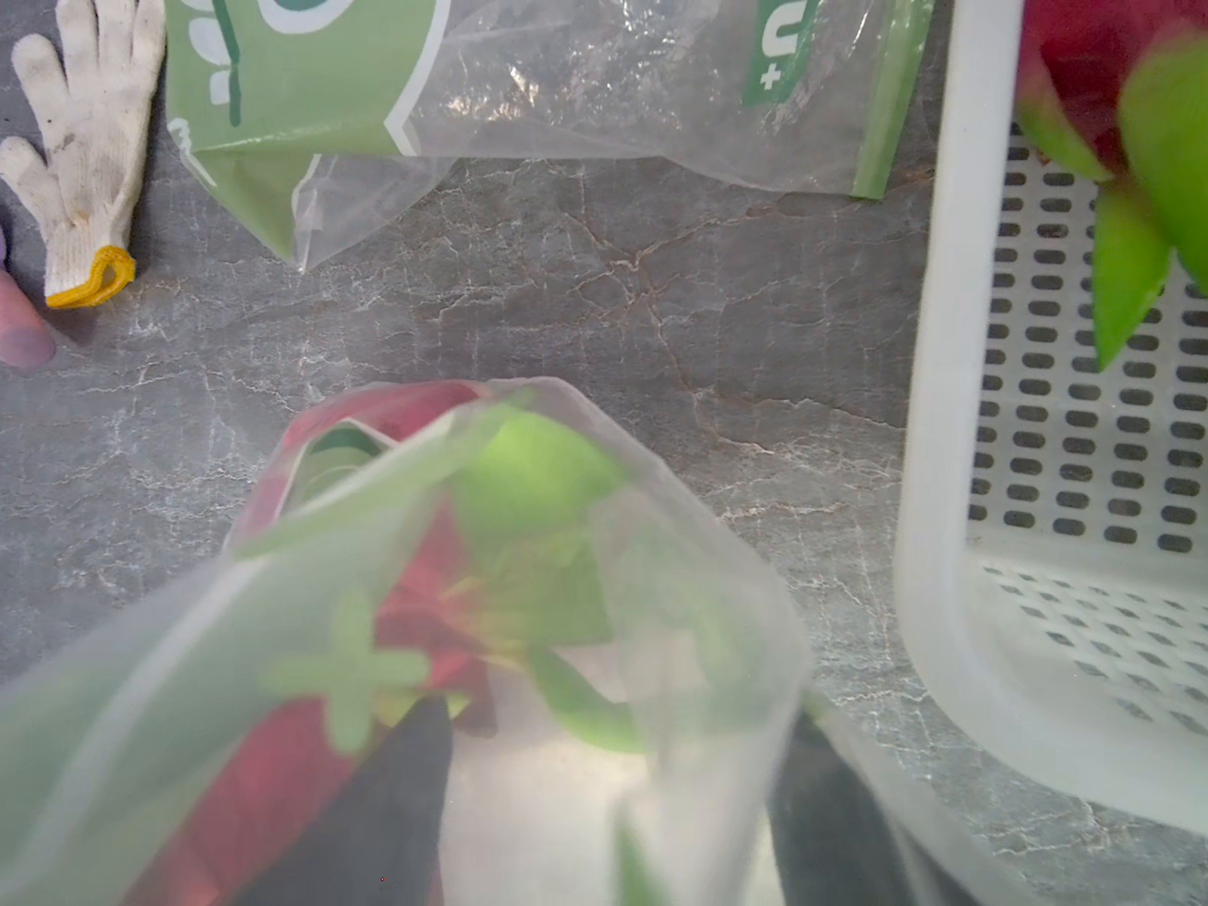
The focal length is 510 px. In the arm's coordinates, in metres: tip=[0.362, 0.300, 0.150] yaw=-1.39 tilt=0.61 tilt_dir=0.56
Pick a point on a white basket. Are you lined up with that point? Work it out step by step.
White basket: at (1112, 611)
Going straight down, the gripper lands at: (679, 595)
Offset right in the image ≈ 0.138 m
Offset up in the image ≈ 0.008 m, ignoring height (the point only appears below the landing spot because of the viewpoint)
Image right, in the arm's axes = (cos(yaw), sin(yaw)) = (cos(-1.39), sin(-1.39)) = (0.180, -0.984)
Image up, in the arm's axes = (-sin(yaw), cos(yaw)) = (0.984, 0.180)
Move = offset right × image right + offset up × image up = 0.138 × (0.180, -0.984) + 0.008 × (0.984, 0.180) = (0.033, -0.134) m
New position = tip + move = (0.362, 0.300) + (0.033, -0.134) = (0.395, 0.166) m
Length of the move = √(0.033² + (-0.134)²) = 0.138 m
Lined up (within 0.02 m)? 0.138 ≥ 0.02, so no
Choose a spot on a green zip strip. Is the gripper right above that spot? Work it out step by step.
Green zip strip: at (895, 45)
Going straight down, the gripper lands at: (679, 595)
Offset right in the image ≈ 0.077 m
Offset up in the image ≈ 0.178 m
Image right, in the arm's axes = (cos(yaw), sin(yaw)) = (cos(-1.39), sin(-1.39)) = (0.180, -0.984)
Image up, in the arm's axes = (-sin(yaw), cos(yaw)) = (0.984, 0.180)
Move = offset right × image right + offset up × image up = 0.077 × (0.180, -0.984) + 0.178 × (0.984, 0.180) = (0.189, -0.044) m
New position = tip + move = (0.362, 0.300) + (0.189, -0.044) = (0.551, 0.256) m
Length of the move = √(0.189² + (-0.044)²) = 0.194 m
Lined up (within 0.02 m)? 0.194 ≥ 0.02, so no
